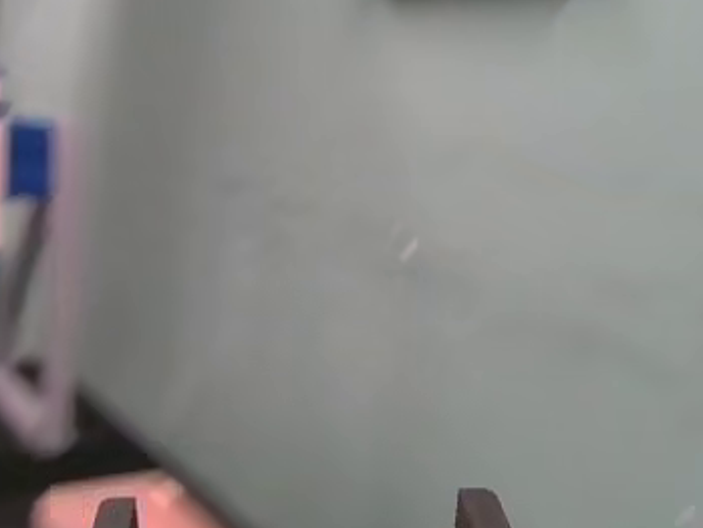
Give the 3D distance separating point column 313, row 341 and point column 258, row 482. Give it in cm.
Approximately 21.6 cm.

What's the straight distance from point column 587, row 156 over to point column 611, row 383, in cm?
Approximately 19.3 cm.

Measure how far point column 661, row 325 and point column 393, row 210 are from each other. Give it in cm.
Approximately 30.5 cm.

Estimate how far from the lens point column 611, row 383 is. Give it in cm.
Approximately 68.9 cm.

